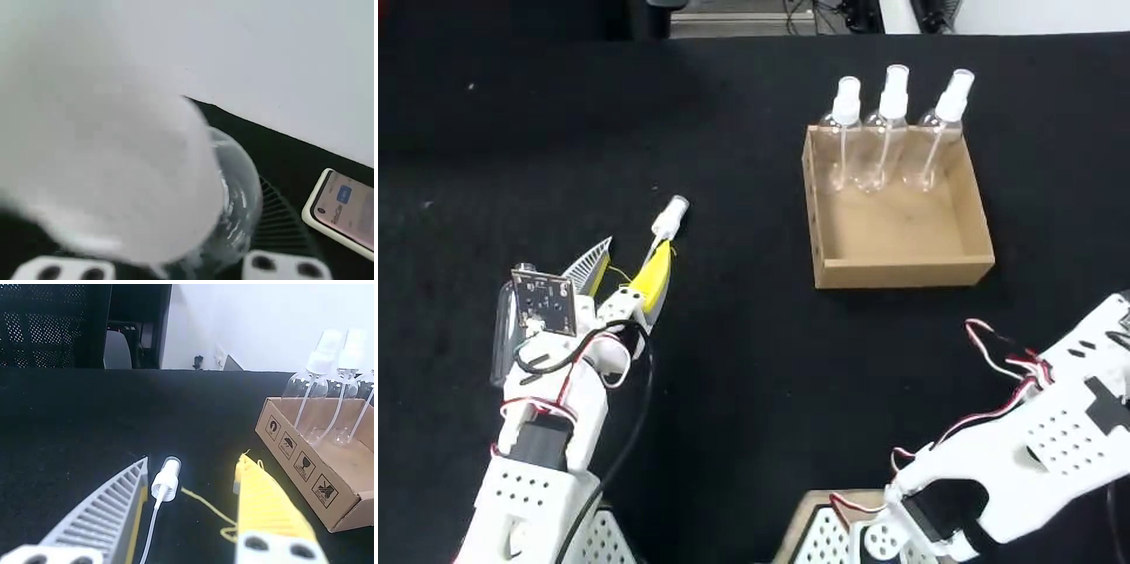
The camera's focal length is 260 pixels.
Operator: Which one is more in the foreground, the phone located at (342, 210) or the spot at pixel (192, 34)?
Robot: phone located at (342, 210)
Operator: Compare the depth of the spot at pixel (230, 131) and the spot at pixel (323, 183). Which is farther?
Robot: spot at pixel (230, 131)
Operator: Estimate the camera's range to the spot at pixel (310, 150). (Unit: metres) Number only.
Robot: 0.277
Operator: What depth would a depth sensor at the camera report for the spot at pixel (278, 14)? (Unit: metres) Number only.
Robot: 0.278
